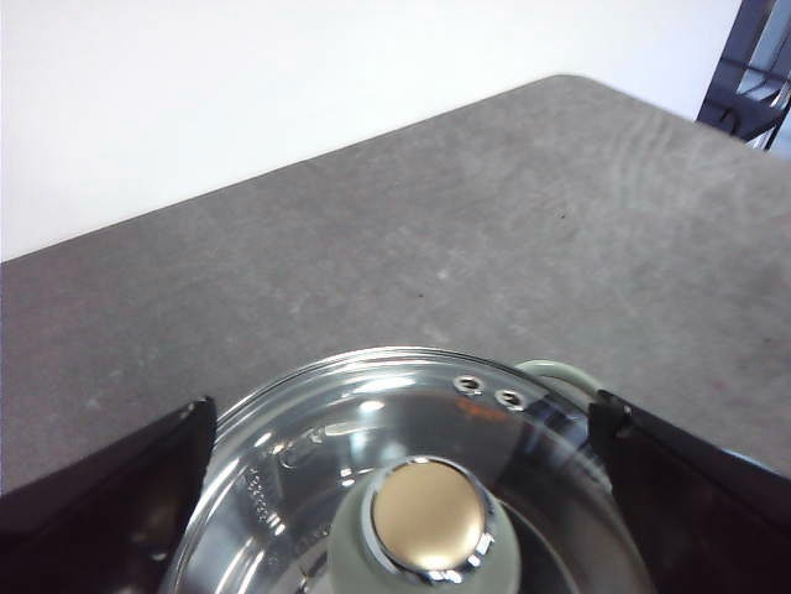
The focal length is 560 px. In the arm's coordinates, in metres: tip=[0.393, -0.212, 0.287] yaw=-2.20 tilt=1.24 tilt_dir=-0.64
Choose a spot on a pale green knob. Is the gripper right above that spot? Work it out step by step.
Pale green knob: at (427, 519)
Where the gripper would land: (401, 578)
Error right in the image ≈ 0.009 m
Error up in the image ≈ 0.019 m
Image right, in the arm's axes = (cos(yaw), sin(yaw)) = (cos(-2.20), sin(-2.20)) = (-0.589, -0.808)
Image up, in the arm's axes = (-sin(yaw), cos(yaw)) = (0.808, -0.589)
Move = error right * image right + error up * image up = 0.009 * (-0.589, -0.808) + 0.019 * (0.808, -0.589) = (0.010, -0.018) m
Target = tip + move = (0.393, -0.212) + (0.010, -0.018) = (0.403, -0.230) m
Length of the move = sqrt(0.010^2 + (-0.018)^2) = 0.021 m
Lined up (within 0.02 m)? 0.021 >= 0.02, so no
